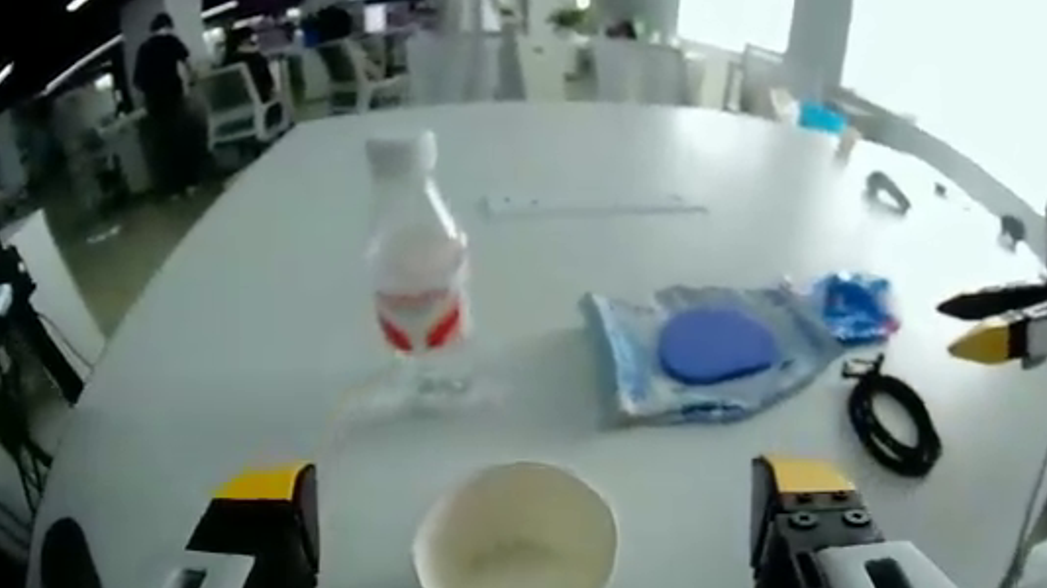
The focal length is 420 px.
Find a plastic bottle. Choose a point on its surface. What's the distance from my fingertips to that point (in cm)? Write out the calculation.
Where the fingertips would meet: at (513, 449), depth ≈ 12.4 cm
Plastic bottle: at (418, 247), depth ≈ 19.3 cm
Forward = object depth - fingertip depth = 19.3 - 12.4 = 6.9 cm
Right of the fingertips ≈ -4.6 cm
Down from the fingertips ≈ -7.0 cm
Straight-line distance = √(forward² + right² + down²) = √(6.9² + (-4.6)² + (-7.0)²) = 10.9 cm
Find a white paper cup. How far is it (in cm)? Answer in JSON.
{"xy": [514, 551], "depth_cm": 17.9}
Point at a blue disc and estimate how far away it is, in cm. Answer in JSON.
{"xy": [706, 345], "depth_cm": 29.9}
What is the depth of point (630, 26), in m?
2.811
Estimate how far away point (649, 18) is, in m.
3.966
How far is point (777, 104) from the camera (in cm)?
132.7
